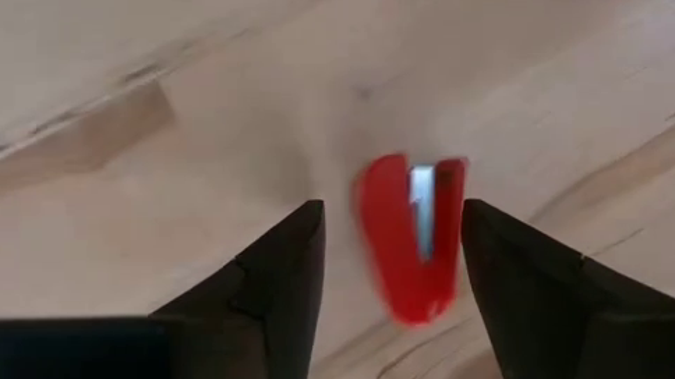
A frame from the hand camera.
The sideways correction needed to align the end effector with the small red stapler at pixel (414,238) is four millimetres right.
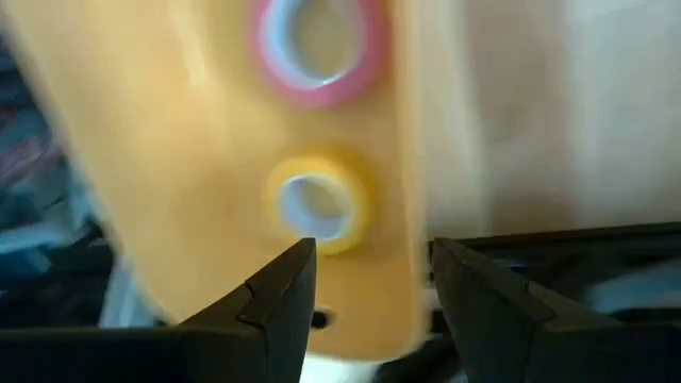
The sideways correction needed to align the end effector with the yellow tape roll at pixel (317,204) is twenty-nine millimetres left.
